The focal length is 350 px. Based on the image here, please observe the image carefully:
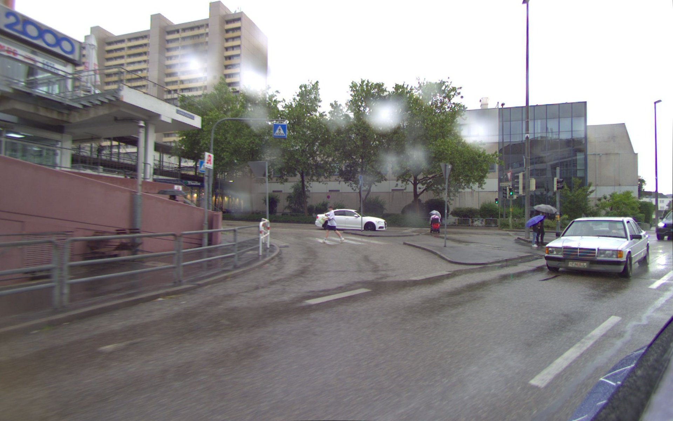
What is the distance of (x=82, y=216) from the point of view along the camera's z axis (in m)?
8.79

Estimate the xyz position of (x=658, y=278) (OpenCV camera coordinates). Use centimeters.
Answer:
(715, 152, 761)

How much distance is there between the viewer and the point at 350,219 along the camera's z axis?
23048 mm

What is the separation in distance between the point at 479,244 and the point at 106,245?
13731 millimetres

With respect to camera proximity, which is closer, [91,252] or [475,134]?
[91,252]

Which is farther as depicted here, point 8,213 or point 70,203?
point 70,203

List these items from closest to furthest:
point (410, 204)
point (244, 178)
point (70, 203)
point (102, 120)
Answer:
point (70, 203) < point (102, 120) < point (410, 204) < point (244, 178)

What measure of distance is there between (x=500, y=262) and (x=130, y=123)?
54.6 feet

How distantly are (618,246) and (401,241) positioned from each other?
328 inches

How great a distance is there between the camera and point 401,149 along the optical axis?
33618mm

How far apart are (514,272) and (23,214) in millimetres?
11431

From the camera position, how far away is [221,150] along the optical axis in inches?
1520

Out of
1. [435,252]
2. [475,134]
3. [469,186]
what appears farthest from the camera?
[475,134]

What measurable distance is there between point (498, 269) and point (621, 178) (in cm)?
5773

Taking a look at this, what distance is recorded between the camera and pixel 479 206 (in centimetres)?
4618

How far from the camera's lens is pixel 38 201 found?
785 cm

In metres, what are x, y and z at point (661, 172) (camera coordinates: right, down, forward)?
(32.22, -3.23, 34.07)

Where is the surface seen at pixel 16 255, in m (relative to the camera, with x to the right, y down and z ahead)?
(-6.74, 1.02, 7.43)

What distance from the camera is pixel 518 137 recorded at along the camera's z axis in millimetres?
48817

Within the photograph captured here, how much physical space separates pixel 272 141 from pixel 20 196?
93.0 ft

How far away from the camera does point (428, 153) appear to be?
30.6m

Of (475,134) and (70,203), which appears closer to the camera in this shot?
(70,203)

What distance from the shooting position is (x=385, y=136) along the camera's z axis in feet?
140
